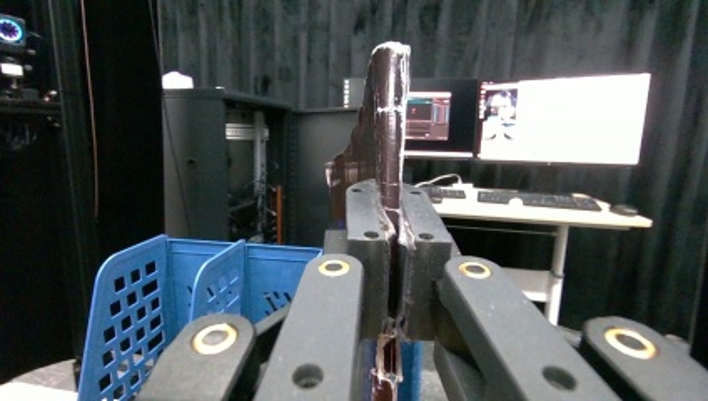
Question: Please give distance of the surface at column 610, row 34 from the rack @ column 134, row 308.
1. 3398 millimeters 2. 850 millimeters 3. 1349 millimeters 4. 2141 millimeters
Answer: 4

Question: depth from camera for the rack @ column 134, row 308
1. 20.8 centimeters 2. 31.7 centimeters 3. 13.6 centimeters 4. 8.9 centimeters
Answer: 2

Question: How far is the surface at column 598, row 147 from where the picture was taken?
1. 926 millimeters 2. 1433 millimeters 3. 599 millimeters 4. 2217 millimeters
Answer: 2

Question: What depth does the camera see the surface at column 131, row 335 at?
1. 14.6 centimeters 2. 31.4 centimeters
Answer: 2

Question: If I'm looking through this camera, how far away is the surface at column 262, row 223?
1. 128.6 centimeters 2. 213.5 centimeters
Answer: 2

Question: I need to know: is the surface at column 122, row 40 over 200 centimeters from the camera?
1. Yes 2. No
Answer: 2

